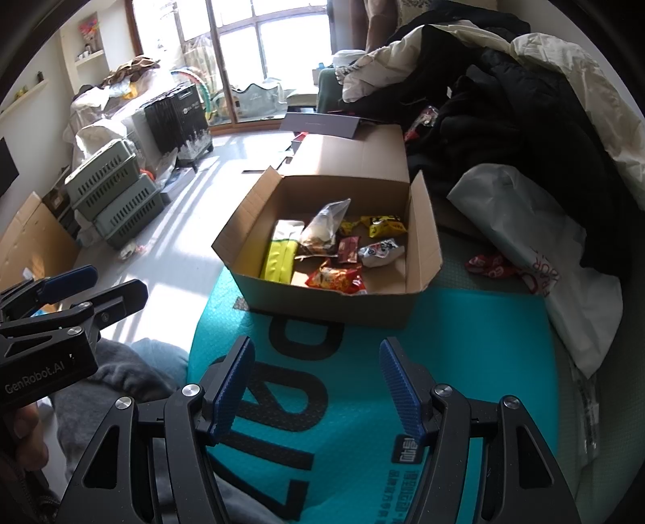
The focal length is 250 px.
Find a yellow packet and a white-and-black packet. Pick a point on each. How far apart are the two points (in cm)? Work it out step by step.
Yellow packet: at (383, 228), depth ≈ 39.3 cm
White-and-black packet: at (379, 252), depth ≈ 36.9 cm
Gap in the image plane ≈ 4.5 cm
Depth gap = 39.3 − 36.9 = 2.4 cm
Distance = √(gap in the image plane² + depth gap²) = √(4.5² + 2.4²) = 5.1 cm
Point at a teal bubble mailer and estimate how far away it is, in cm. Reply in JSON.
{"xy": [464, 343], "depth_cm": 29.0}
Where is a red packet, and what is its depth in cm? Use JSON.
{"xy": [337, 278], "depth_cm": 34.1}
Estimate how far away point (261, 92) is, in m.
1.991
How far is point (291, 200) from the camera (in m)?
0.467
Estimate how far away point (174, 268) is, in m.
0.990
